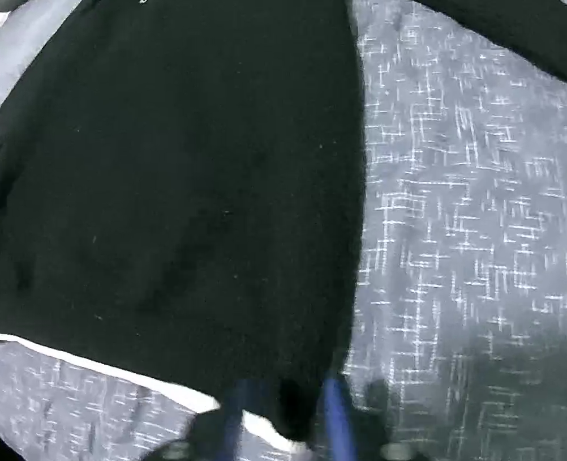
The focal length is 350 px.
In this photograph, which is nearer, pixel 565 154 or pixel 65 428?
pixel 565 154

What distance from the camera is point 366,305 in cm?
15.6

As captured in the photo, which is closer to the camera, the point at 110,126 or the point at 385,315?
the point at 385,315

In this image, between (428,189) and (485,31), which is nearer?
(428,189)

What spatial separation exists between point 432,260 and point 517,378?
0.229 ft

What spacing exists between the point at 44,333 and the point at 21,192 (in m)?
0.161

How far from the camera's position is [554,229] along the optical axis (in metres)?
0.139

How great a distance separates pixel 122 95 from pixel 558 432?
38.1cm

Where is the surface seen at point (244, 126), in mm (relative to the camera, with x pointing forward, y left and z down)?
(214, 24, -67)

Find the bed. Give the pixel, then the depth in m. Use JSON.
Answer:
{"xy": [476, 191], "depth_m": 0.162}

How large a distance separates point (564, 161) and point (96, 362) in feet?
1.021

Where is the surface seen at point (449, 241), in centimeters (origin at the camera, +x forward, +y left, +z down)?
(15.7, -8.1, 0.3)

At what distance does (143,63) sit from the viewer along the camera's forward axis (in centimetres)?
28.1

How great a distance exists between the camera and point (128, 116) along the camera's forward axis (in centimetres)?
25.8

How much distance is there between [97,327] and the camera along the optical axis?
0.645 ft

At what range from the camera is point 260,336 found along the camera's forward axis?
0.163 m

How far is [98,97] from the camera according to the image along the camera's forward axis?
286 millimetres

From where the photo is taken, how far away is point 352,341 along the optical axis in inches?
5.98
